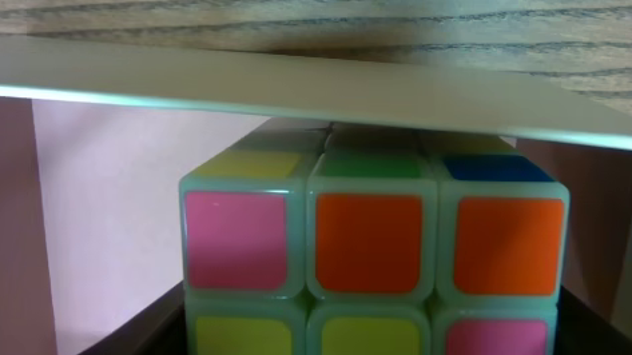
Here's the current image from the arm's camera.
### In the real world, how wide is the colour cube at (242,191) in centimetres? Answer in a sentence.
For the colour cube at (242,191), the width is 1.8 cm.

### What is the distance between the camera and the colour cube at (242,191) in centimetres? Answer in a sentence.
The z-distance from the camera to the colour cube at (242,191) is 6.1 cm.

